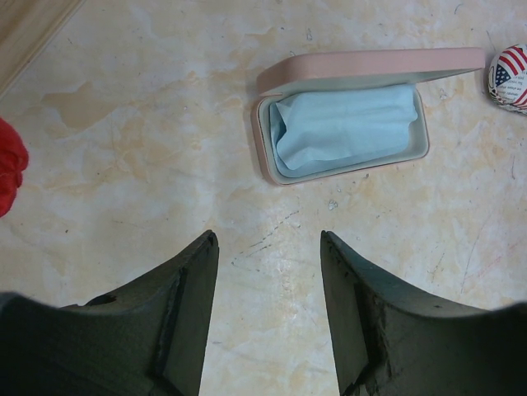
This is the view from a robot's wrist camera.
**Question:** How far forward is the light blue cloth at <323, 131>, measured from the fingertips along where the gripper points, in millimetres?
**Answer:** around 133 millimetres

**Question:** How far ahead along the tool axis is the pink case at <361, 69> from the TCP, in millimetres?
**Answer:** around 98 millimetres

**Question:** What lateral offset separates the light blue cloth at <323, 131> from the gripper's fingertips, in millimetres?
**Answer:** right by 44 millimetres

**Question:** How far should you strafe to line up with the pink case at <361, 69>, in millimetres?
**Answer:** right by 53 millimetres

